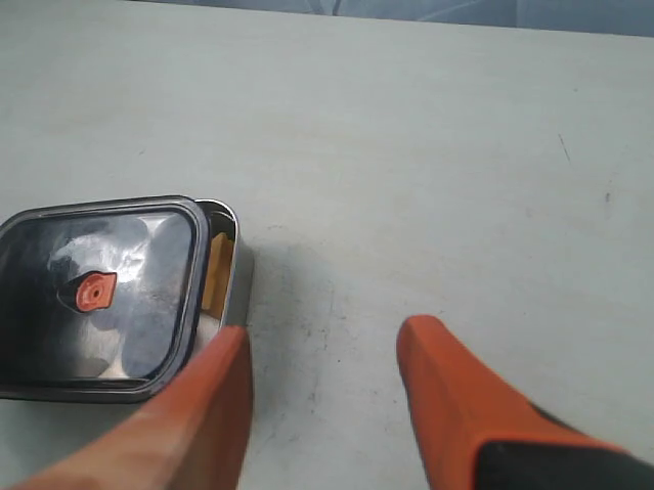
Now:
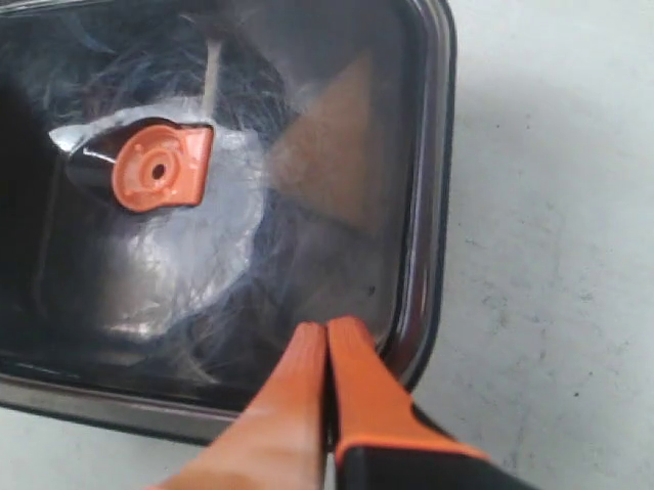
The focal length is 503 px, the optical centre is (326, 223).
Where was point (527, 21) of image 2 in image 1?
[321, 204]
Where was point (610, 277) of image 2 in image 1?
[352, 308]
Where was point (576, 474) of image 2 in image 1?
[338, 395]
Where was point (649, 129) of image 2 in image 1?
[367, 246]
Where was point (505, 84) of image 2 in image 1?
[312, 231]
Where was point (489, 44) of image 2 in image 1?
[306, 214]
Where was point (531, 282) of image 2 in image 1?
[321, 315]
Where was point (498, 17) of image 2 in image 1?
[310, 203]
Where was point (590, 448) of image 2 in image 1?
[343, 382]
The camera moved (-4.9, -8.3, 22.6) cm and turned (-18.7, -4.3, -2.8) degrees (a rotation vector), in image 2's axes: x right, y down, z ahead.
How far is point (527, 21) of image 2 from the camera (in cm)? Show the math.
Match in image 1: (321, 204)
Lens distortion: small
Corrected for the turn = (321, 204) rotated by (18.7, 4.3, 2.8) degrees = (365, 32)
Disparity in x = 365 − 527 = -162 px
Pixels from centre = 365 − 326 = 39 px
Depth = (focal length × move right − pixels from centre × move ahead) / disparity = (503 × (-4.9) − 39 × 22.6) / (-162) = (-2464.7 − 881.4) / (-162) = -3346.1 / (-162) = 20.7 cm
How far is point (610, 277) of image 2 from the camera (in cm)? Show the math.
Match in image 1: (352, 308)
Lens distortion: small
Corrected for the turn = (352, 308) rotated by (18.7, 4.3, 2.8) degrees = (390, 144)
Disparity in x = 390 − 610 = -220 px
Pixels from centre = 390 − 326 = 64 px
Depth = (focal length × move right − pixels from centre × move ahead) / disparity = (503 × (-4.9) − 64 × 22.6) / (-220) = (-2464.7 − 1446.4) / (-220) = -3911.1 / (-220) = 17.8 cm
